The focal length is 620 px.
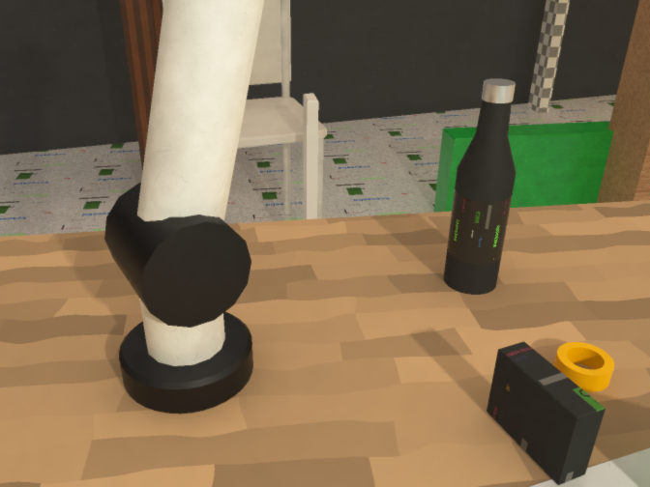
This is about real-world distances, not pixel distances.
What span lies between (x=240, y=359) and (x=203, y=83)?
242 mm

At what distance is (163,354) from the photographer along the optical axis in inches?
20.68

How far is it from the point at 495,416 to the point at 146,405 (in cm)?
29.8

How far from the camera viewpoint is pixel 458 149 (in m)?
2.196

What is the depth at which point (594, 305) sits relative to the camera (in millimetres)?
687

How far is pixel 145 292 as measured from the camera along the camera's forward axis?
0.456 m

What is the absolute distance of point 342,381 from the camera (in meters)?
0.569

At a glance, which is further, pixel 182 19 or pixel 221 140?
pixel 221 140

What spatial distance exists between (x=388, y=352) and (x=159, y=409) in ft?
0.737

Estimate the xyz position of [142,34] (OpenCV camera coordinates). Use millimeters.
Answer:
(-658, -755, 2188)

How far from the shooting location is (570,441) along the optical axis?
449 millimetres

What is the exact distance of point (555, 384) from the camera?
1.538ft

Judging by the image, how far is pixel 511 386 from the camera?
499mm

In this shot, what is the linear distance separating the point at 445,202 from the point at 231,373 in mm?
1872

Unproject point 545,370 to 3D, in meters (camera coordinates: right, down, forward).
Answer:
(0.169, 0.098, 0.482)

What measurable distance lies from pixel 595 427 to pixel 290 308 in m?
0.323

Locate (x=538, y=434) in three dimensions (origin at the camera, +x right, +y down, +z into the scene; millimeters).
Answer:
(163, 146, 480)

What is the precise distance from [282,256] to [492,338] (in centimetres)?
27.4

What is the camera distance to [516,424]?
1.650 feet
